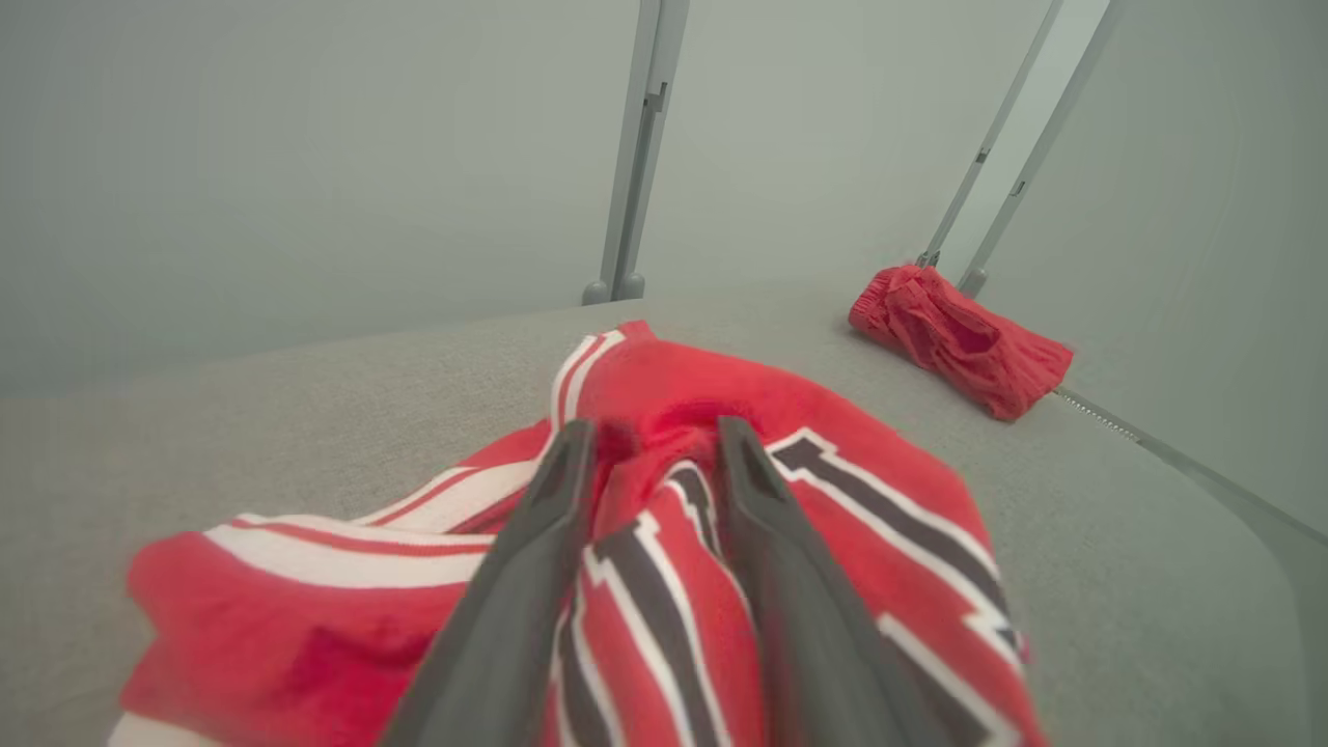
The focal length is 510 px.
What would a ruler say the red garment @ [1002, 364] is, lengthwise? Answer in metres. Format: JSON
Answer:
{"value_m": 0.150}
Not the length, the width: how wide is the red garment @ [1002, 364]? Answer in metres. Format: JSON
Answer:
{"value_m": 0.057}
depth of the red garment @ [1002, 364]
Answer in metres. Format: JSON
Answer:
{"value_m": 0.350}
